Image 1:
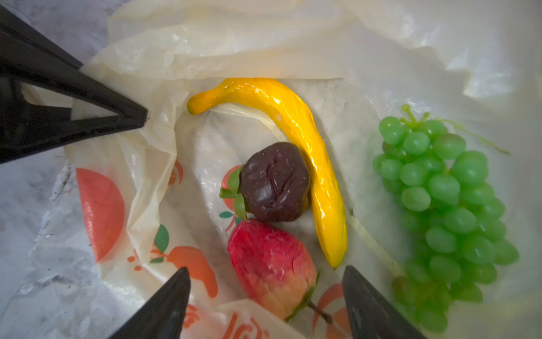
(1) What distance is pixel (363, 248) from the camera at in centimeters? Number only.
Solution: 16.9
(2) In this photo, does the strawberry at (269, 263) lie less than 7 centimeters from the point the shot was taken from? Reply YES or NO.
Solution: NO
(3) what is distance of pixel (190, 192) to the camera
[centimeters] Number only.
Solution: 17.2
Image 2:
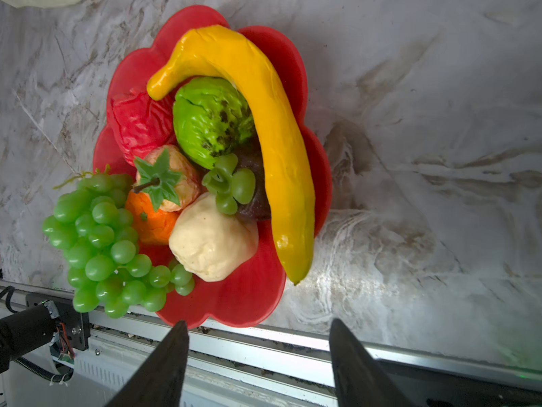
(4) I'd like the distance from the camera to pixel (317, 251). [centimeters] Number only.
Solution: 20.3
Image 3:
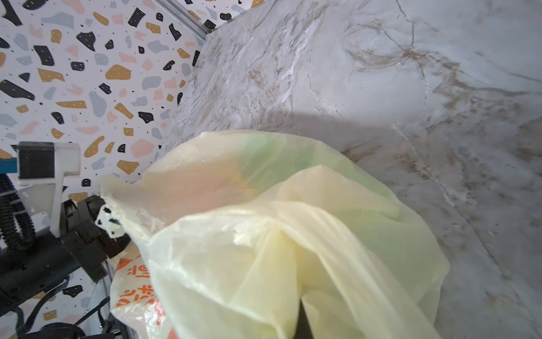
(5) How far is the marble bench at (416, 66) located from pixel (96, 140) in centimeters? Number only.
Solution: 76.3
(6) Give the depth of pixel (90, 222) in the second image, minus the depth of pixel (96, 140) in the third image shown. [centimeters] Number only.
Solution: -46.1
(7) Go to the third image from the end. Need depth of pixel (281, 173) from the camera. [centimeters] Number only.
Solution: 13.1
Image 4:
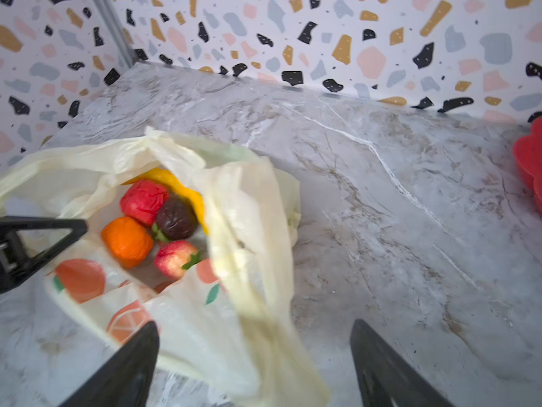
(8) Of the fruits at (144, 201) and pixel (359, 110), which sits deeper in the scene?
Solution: pixel (359, 110)
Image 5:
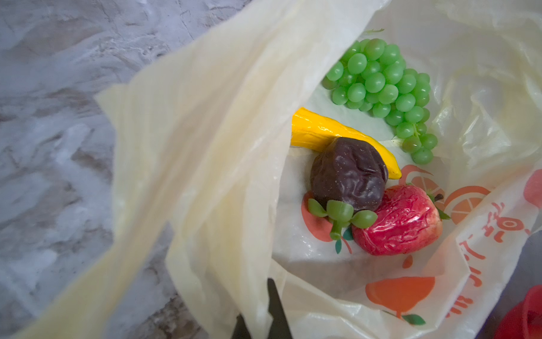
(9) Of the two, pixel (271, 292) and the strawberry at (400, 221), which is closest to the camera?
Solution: pixel (271, 292)
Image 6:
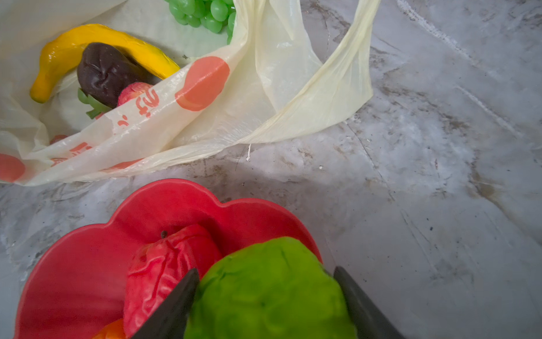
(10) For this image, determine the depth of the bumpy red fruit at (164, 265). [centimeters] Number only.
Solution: 12.1
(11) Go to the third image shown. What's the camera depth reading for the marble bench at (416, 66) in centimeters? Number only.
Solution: 21.6
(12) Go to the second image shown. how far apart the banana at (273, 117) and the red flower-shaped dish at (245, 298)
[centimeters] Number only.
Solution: 13.5
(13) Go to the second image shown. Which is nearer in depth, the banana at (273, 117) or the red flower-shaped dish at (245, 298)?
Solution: banana
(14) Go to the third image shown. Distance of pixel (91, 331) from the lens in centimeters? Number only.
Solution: 51.1
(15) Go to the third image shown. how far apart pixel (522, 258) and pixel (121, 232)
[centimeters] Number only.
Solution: 33.6
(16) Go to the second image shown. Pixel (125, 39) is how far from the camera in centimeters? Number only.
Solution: 28.5
